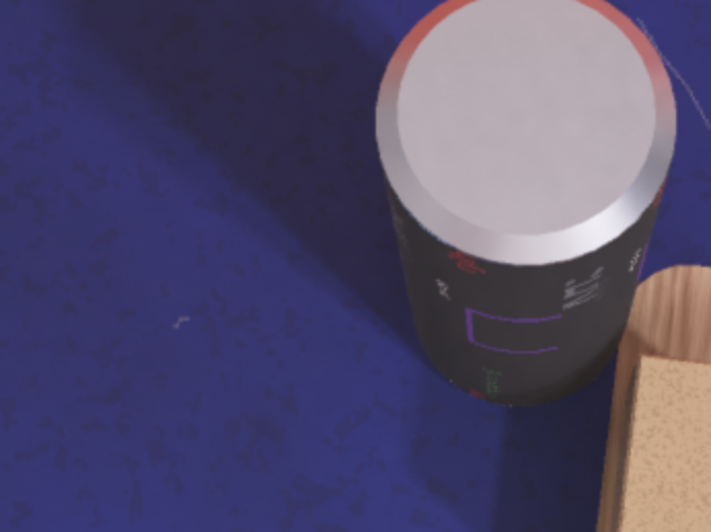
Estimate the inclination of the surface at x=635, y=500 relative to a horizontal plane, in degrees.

roughly 2°

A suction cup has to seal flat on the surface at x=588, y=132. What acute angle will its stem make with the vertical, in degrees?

roughly 0°

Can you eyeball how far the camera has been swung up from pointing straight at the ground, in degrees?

roughly 16°

